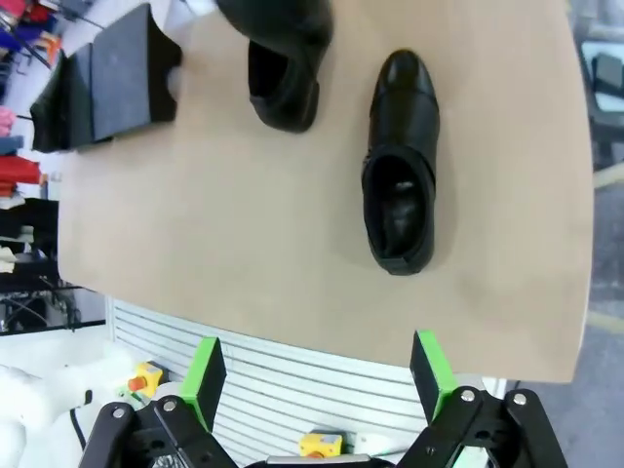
Q1. Identify whichever of the shoe at (400, 161) and the stand at (118, 73) lies farther from the camera.
A1. The stand.

Q2. Report the depth value at the surface at (406, 107).
A2. 36.1 centimetres.

Q3. How far are the stand at (118, 73) and the shoe at (400, 161) from each other?
A3. 58.5 centimetres.

Q4. I wonder if the surface at (169, 137) is further away from the camera than the surface at (341, 257). (yes/no)
A4. Yes.

Q5. Is it the case that the surface at (97, 141) lies farther from the camera than the surface at (254, 196)? (yes/no)
A5. Yes.

Q6. What's the distance from my viewpoint to the surface at (545, 117)?
A6. 33.8 centimetres.

